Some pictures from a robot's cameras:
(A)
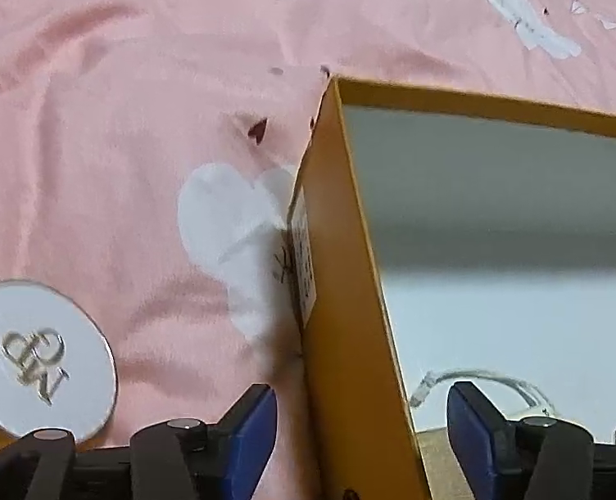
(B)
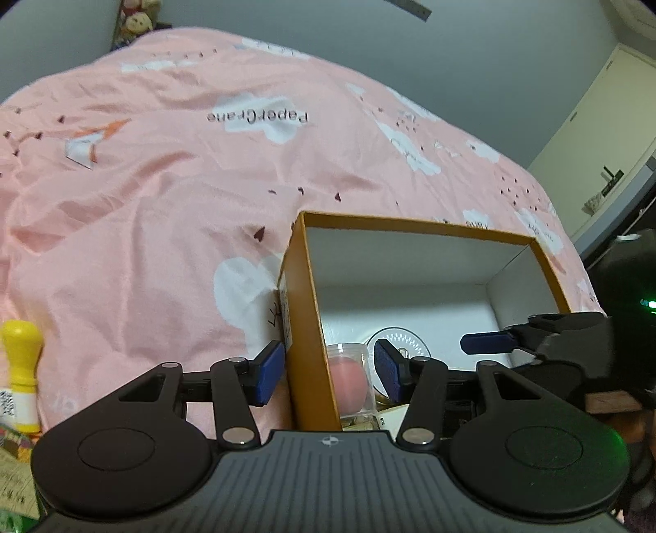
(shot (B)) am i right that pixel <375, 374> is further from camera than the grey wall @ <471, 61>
No.

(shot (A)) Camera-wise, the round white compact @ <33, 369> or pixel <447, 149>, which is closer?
The round white compact @ <33, 369>.

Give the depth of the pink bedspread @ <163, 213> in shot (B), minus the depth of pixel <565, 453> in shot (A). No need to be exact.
16cm.

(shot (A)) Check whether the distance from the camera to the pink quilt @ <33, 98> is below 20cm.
No.

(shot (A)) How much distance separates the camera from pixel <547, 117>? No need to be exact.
Around 30cm.

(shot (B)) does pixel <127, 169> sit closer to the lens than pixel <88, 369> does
No.

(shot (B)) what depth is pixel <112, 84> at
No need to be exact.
Around 35cm.

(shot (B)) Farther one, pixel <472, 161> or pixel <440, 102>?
Pixel <440, 102>.

